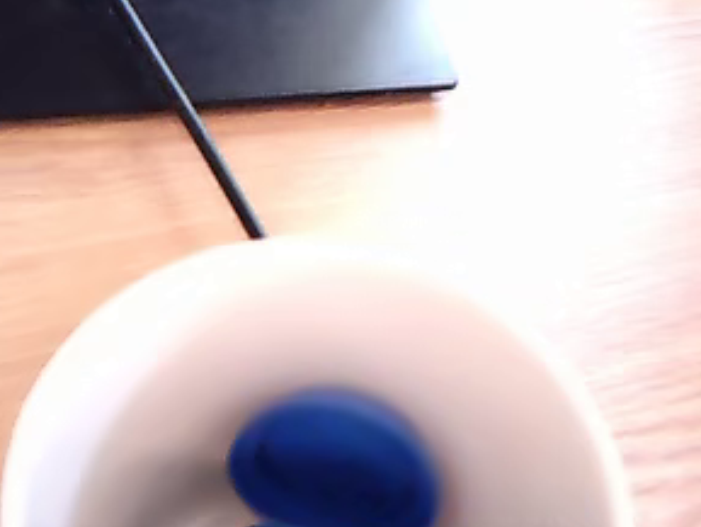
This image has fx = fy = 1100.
**Give the depth of pixel (200, 479) relative to the camera. Report lengths in centimetres.**
18.7cm

**How far into the scene is pixel (508, 47), counting from the camera in centimetres?**
31.3cm

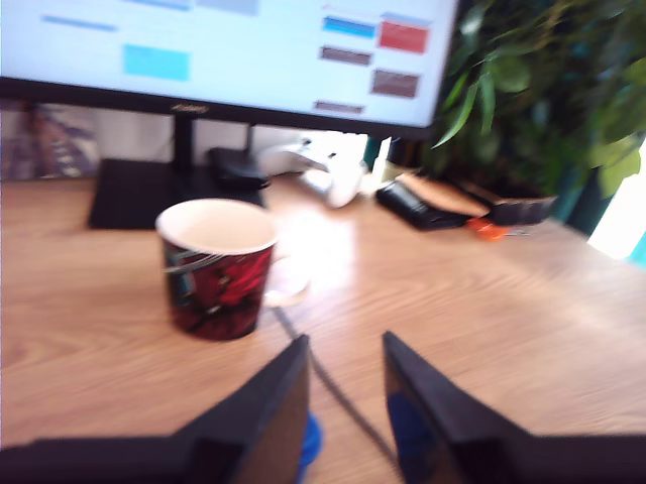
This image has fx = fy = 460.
**Give the depth of the blue capsule at (312, 444) relative to the camera. Report lengths in centimetres.**
21.6cm

**How far into the scene is the cup at (219, 265), counting from the camera in centimetres?**
28.5cm

